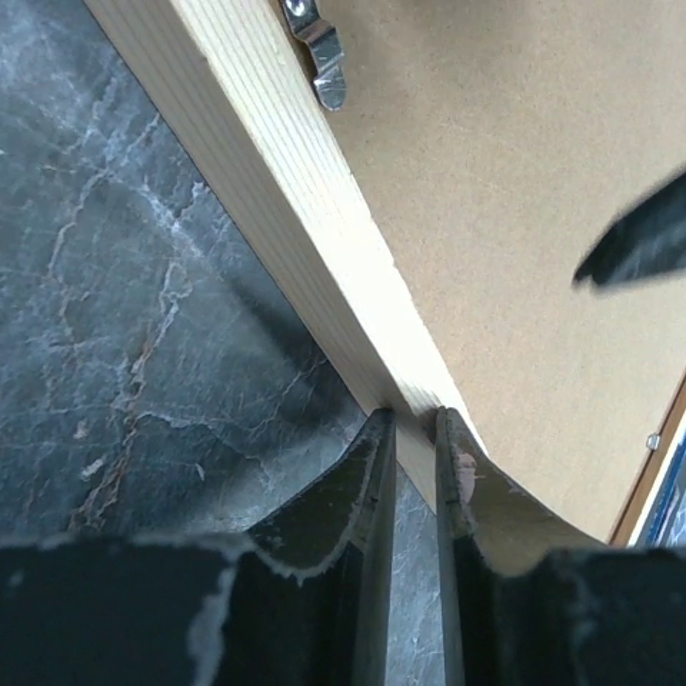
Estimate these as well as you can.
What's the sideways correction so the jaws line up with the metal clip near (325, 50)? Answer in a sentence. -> The lateral move that lines the hand up with the metal clip near (325, 50) is 14mm to the left.
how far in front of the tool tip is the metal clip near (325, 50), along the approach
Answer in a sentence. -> In the pointing direction, the distance still to close between the jaws and the metal clip near (325, 50) is 26mm.
